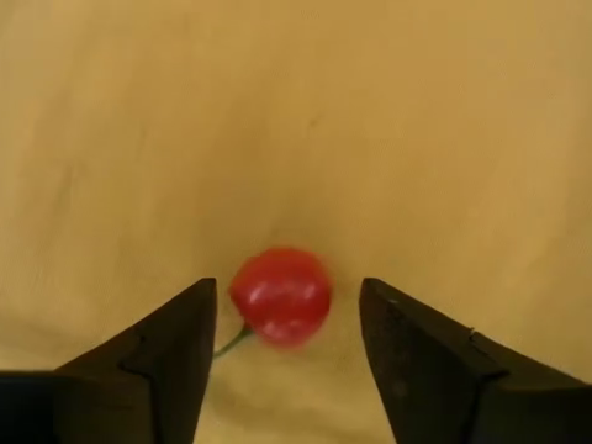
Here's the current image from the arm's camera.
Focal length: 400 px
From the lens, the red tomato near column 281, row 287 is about 0.10 metres away.
